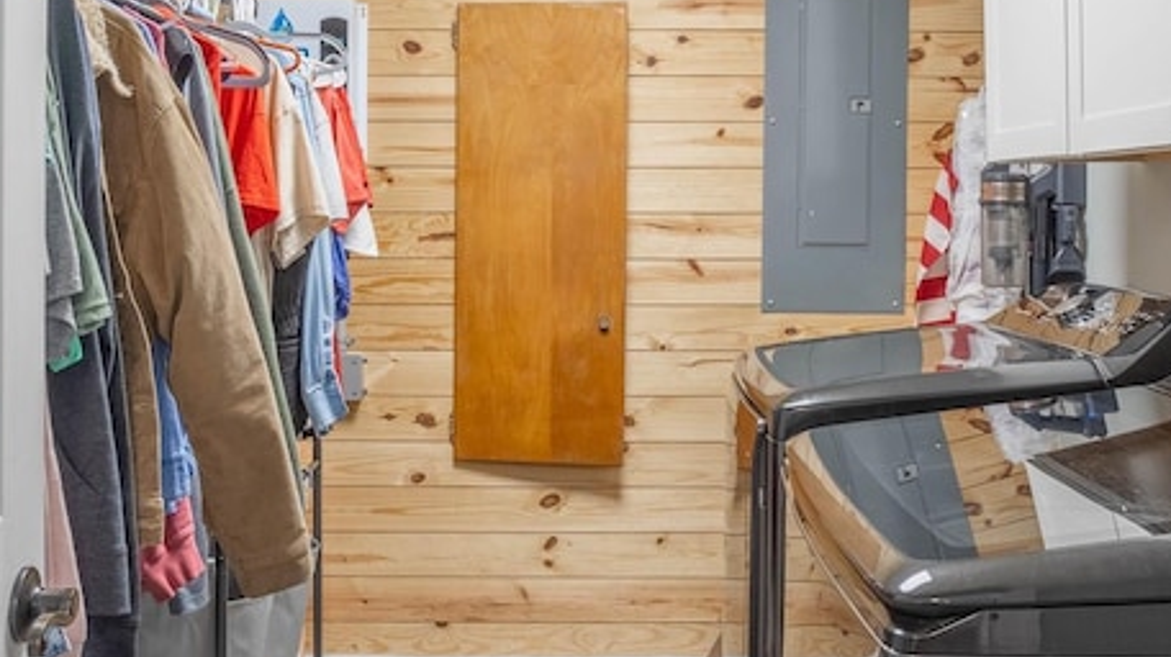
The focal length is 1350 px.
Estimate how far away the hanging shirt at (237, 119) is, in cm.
228.3
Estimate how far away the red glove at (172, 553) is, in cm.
178.4
